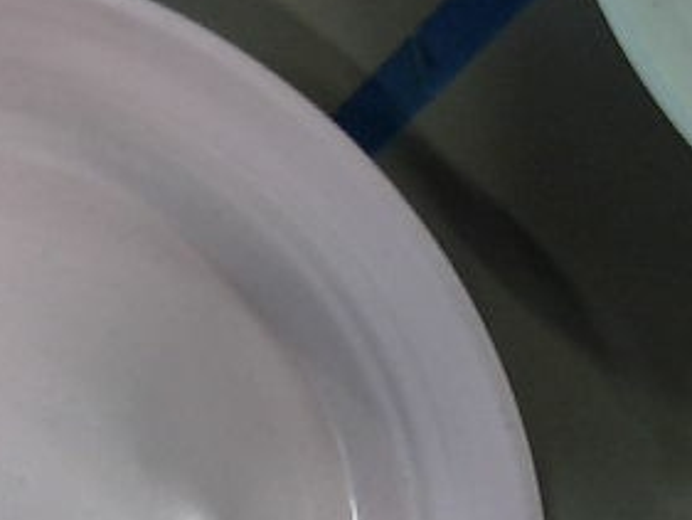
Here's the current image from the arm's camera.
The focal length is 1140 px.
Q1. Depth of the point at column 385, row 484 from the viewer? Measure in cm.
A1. 18.4 cm

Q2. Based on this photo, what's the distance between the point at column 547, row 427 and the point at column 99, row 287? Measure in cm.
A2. 7.6 cm

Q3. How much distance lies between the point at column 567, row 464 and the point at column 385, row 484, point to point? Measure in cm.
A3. 3.0 cm

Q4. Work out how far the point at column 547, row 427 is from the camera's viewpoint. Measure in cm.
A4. 18.4 cm

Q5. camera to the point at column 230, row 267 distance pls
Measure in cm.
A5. 18.3 cm

